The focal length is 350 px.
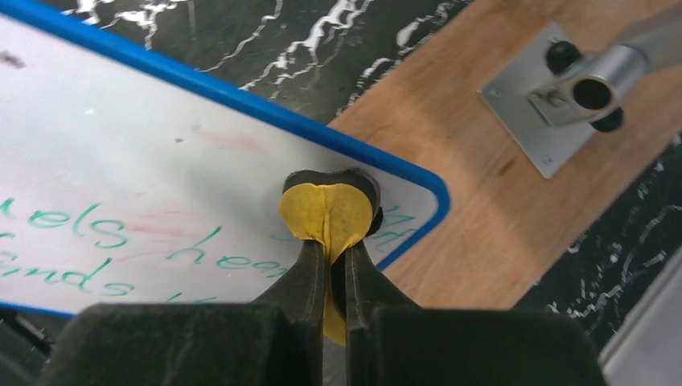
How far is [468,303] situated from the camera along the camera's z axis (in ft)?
0.97

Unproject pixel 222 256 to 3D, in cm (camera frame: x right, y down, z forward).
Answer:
(-6.0, 3.0, 17.4)

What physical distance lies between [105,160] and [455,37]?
27.4 cm

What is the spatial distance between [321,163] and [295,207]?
0.02 metres

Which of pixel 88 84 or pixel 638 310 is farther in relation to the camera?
pixel 638 310

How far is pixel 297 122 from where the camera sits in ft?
0.39

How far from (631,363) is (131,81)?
0.47 metres

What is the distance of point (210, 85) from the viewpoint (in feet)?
0.36

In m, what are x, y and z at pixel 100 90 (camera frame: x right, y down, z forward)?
(-0.075, -0.033, 0.107)

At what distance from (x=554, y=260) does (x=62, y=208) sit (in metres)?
0.35

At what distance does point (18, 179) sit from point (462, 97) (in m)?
0.29

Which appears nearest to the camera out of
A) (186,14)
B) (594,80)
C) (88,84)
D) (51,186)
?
(88,84)

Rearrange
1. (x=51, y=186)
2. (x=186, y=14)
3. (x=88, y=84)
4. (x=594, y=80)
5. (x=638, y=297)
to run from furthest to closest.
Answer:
(x=638, y=297) > (x=186, y=14) > (x=594, y=80) > (x=51, y=186) > (x=88, y=84)

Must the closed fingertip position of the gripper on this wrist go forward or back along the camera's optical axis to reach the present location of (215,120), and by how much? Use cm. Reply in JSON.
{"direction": "back", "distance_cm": 3.3}

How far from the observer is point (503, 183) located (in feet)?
0.98

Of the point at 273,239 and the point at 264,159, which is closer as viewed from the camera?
the point at 264,159

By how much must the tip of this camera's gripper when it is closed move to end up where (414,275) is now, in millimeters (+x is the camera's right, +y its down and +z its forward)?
(68, 47, 137)

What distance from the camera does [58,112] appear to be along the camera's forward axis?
0.368 feet

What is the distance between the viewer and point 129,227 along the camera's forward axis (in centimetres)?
15.6

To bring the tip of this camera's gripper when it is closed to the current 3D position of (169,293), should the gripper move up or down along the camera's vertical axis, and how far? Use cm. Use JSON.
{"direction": "down", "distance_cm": 3.8}

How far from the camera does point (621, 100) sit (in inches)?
9.59

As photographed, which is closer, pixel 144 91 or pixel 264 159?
pixel 144 91

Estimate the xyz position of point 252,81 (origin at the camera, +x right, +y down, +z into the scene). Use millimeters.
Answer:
(-70, -90, 273)

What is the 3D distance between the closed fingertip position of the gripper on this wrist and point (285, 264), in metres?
0.04

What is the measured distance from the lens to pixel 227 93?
11.1 centimetres

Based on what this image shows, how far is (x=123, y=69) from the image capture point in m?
0.10

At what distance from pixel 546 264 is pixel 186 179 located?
1.003ft
